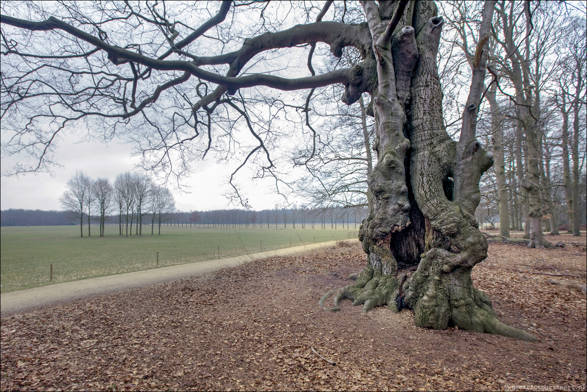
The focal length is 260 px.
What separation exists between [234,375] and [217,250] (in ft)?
52.8

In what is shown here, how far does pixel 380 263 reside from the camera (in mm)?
4223

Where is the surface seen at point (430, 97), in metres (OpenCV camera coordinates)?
(2.27, -1.63, 4.30)

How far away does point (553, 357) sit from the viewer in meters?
2.75

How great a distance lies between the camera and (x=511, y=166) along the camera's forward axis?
15508 mm

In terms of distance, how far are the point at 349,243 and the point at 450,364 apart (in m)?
11.1

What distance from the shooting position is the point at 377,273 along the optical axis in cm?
425

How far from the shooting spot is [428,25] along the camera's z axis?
4.21 meters

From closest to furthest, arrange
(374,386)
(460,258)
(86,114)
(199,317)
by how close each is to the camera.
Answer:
(374,386) < (460,258) < (199,317) < (86,114)

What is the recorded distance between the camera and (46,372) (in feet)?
10.3

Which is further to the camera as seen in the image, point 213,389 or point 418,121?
point 418,121

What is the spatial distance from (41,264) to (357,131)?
20691mm

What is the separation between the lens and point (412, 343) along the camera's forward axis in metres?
2.99

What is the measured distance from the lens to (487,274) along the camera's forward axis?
6.43 m

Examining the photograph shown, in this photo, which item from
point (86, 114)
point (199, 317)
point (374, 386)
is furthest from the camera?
point (86, 114)

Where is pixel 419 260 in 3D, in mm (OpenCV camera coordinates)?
(2025, 1038, 4156)

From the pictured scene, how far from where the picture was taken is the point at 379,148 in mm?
4586

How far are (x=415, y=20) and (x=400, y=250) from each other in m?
4.14

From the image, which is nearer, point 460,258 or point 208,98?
point 460,258

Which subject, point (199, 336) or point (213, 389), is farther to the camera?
point (199, 336)

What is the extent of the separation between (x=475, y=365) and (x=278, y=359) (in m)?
1.99

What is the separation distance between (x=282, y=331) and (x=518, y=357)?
2606mm

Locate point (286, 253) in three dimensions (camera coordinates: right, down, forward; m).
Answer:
(-0.34, 2.79, 12.50)
